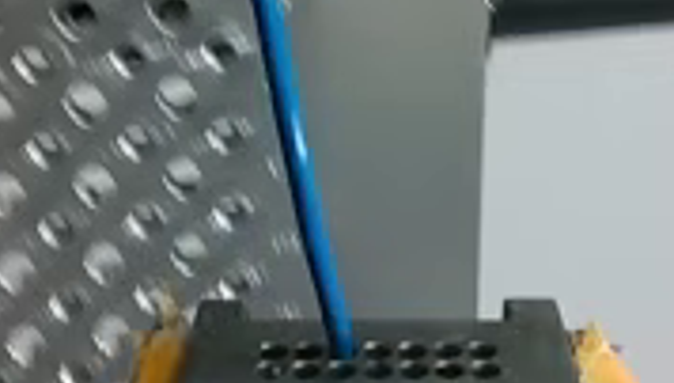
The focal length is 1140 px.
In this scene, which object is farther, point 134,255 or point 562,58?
point 562,58

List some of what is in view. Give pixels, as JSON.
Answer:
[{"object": "blue cable", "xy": [282, 54]}]

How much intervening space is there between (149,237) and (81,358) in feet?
0.118

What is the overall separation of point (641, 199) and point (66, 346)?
6.61 inches

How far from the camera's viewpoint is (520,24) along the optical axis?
0.293 metres

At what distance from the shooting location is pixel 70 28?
0.247 metres

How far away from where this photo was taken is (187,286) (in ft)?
0.900

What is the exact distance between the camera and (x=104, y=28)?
0.247 metres

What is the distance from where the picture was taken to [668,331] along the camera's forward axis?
353 millimetres

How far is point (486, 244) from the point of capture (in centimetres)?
32.7

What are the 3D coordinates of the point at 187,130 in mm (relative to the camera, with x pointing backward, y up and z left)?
(-259, 14, 34)

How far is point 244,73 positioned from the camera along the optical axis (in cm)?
25.6

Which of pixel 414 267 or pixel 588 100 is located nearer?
pixel 414 267

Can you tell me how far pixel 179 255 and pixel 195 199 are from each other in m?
0.015

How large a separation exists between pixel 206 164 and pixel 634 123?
0.129 metres

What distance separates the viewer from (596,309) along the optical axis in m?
0.345

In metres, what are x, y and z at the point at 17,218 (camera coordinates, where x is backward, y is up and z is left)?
(-0.261, -0.006, 0.073)

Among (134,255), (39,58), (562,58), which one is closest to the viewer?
(39,58)
